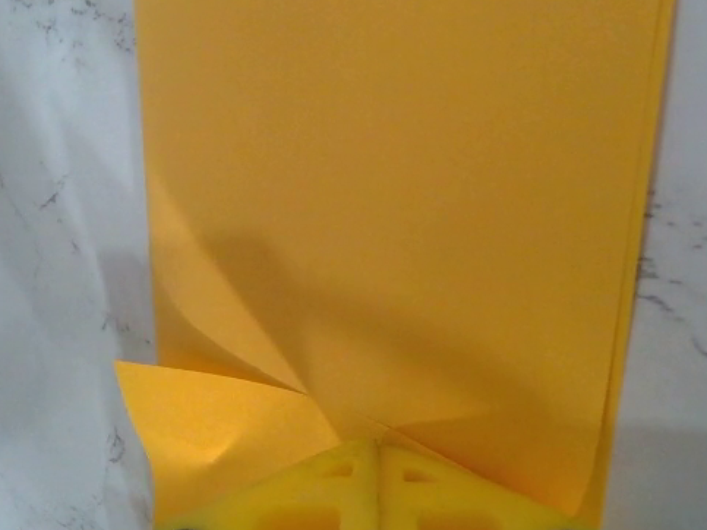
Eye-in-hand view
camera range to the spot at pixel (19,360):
0.202m
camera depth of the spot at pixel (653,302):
0.062m
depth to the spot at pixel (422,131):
0.077m
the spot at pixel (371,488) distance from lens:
0.074m
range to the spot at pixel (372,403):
0.093m
